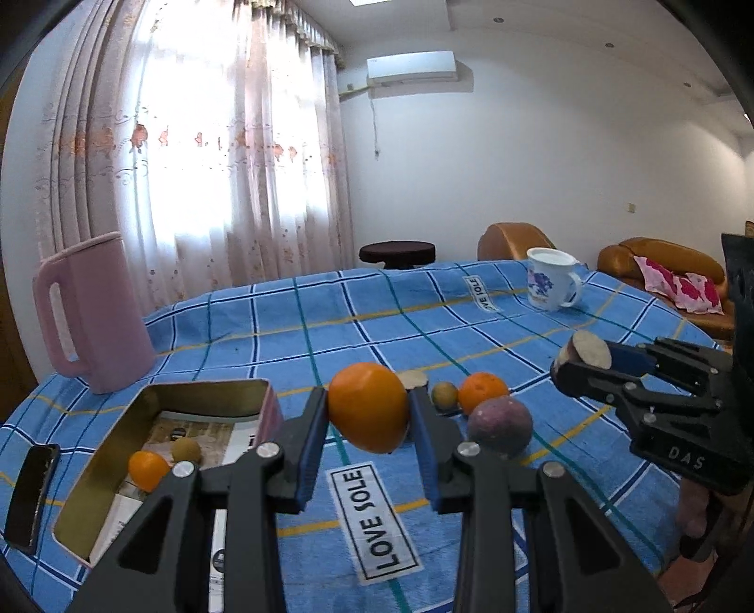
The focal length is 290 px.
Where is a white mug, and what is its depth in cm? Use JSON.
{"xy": [551, 285], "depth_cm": 42.5}
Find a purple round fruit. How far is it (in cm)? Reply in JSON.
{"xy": [499, 425], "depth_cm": 17.3}
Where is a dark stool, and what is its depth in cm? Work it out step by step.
Pixel: (397, 252)
Opposite edges: (358, 255), (435, 255)
Span in the image = 435 - 358 = 77 px
Real span: about 59.5 cm
Depth = focal length * real span / span in the image = 290 * 59.5 / 77 = 224.1 cm
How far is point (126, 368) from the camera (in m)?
0.299
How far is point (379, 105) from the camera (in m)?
2.114
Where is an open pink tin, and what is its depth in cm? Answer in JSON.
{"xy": [214, 393], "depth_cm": 23.5}
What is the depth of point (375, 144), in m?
2.283
